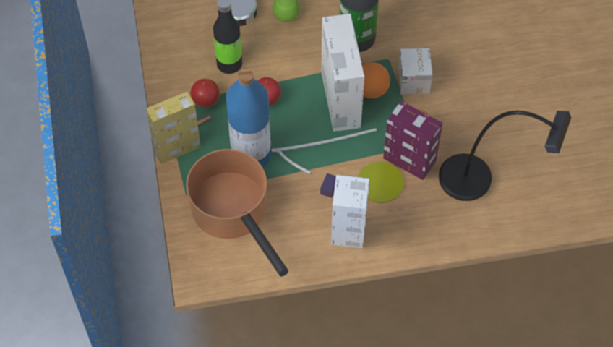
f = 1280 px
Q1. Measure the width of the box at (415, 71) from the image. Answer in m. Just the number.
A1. 0.07

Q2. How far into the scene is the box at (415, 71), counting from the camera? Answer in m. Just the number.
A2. 2.88

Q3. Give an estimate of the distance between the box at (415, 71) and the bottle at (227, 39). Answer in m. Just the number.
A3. 0.43

